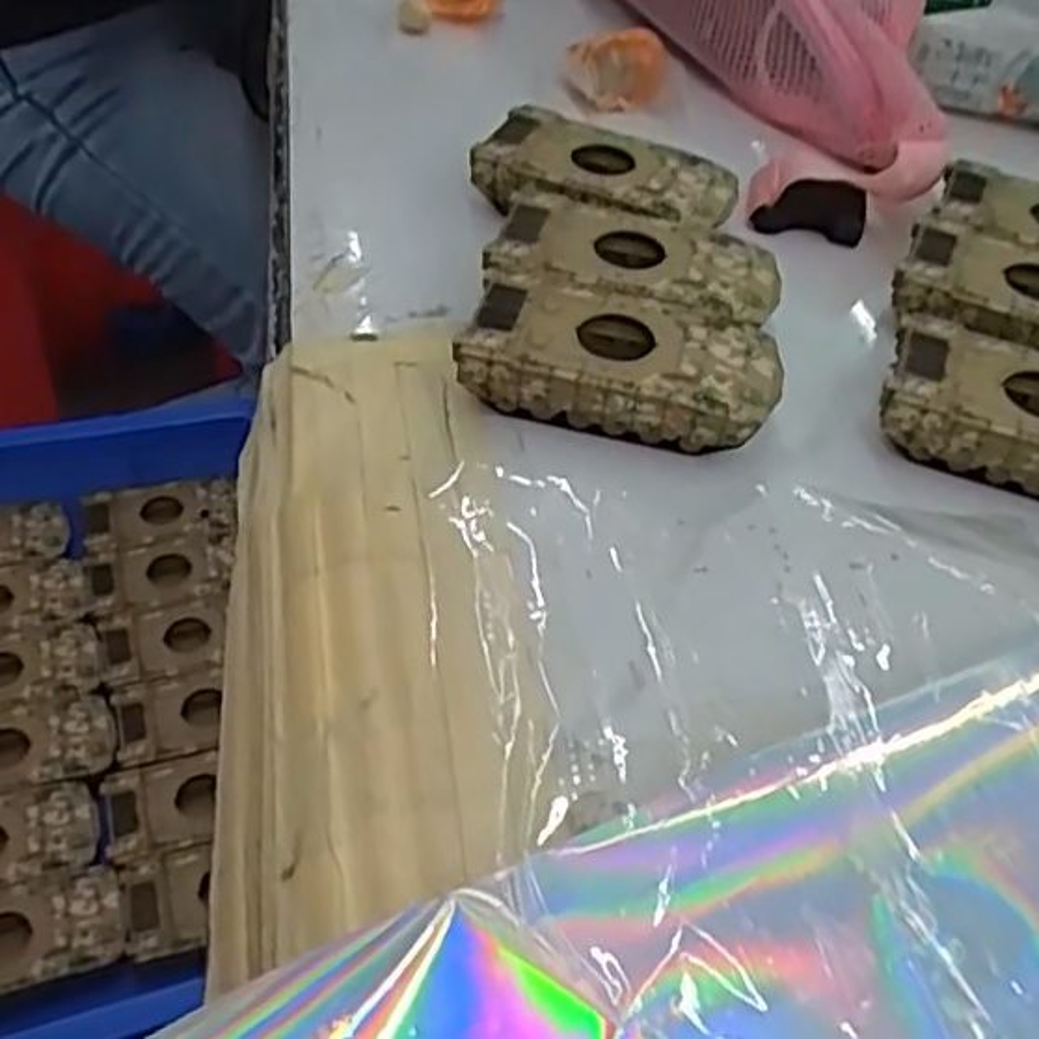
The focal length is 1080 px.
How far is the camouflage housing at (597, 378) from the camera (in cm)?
34.3
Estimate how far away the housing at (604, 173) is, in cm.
41.5
